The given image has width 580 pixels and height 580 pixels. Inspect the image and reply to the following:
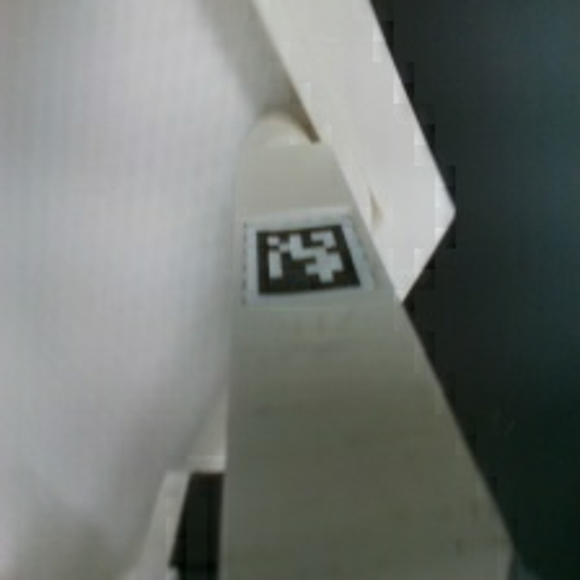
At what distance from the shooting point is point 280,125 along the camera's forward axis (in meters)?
0.153

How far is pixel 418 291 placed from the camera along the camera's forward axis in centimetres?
19.4

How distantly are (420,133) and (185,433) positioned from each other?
0.121 meters

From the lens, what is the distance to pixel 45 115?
0.147 metres

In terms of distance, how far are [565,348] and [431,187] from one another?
12.0cm

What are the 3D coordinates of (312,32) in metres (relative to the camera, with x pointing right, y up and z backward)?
(0.006, 0.046, -0.133)

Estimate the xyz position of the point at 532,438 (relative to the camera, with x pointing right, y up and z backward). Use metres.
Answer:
(0.131, -0.048, -0.226)

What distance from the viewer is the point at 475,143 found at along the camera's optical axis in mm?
183

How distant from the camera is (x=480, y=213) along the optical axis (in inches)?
7.52

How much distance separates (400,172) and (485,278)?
78mm

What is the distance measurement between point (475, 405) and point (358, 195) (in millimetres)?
113

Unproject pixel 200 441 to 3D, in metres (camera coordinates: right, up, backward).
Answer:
(-0.041, -0.039, -0.181)

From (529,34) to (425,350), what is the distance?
91 millimetres

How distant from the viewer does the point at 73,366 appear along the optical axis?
16.9cm

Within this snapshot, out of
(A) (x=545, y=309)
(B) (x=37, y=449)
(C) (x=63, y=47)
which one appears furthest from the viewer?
(A) (x=545, y=309)

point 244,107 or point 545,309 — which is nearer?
point 244,107

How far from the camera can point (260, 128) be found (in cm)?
15.7

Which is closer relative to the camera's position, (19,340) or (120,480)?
(19,340)

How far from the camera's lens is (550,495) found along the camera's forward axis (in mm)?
238

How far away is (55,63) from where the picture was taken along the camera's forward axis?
144 millimetres

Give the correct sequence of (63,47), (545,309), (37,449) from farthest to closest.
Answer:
(545,309) > (37,449) > (63,47)

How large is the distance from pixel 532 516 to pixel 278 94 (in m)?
0.203
